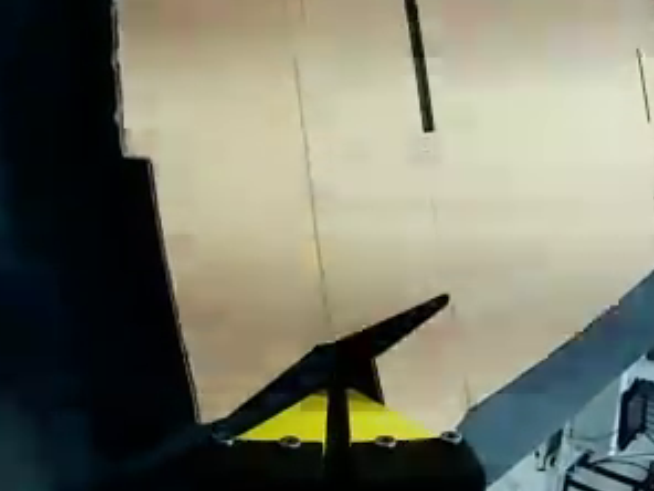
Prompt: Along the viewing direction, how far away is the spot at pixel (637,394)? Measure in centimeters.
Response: ~142.1 cm

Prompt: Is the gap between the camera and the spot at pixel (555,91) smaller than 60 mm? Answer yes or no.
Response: no

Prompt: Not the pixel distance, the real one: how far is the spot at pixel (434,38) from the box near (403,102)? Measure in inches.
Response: ~0.9 in

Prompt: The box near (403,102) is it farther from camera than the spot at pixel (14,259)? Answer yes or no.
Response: yes

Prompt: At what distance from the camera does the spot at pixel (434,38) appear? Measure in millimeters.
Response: ~116 mm

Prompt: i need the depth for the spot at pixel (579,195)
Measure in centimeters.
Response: ~16.3 cm

